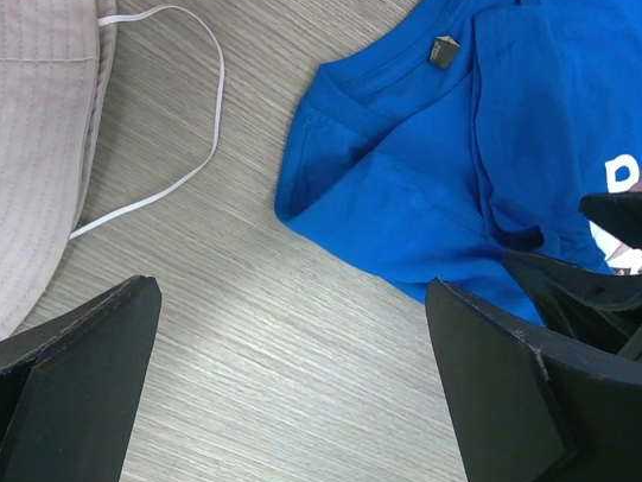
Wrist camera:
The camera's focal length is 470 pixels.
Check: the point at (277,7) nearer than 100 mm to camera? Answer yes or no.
No.
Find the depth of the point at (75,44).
222 mm.
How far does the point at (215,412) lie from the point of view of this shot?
280 mm.
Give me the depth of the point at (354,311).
292 mm.
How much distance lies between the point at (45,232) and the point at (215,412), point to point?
141 mm.
